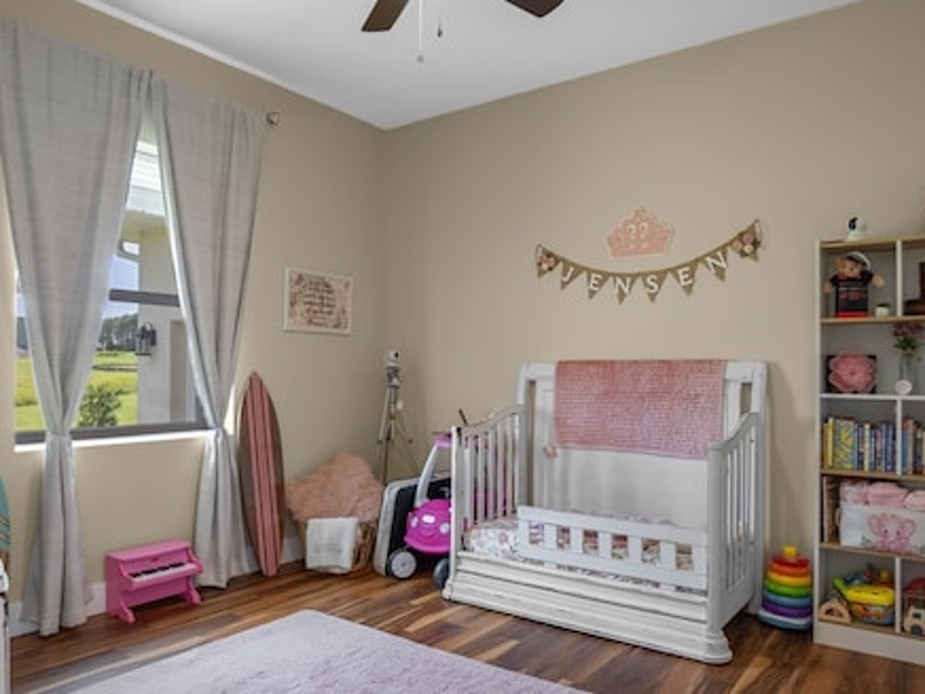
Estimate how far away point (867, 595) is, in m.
2.717
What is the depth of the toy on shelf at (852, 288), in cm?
282.8
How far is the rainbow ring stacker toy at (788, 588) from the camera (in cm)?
287.9
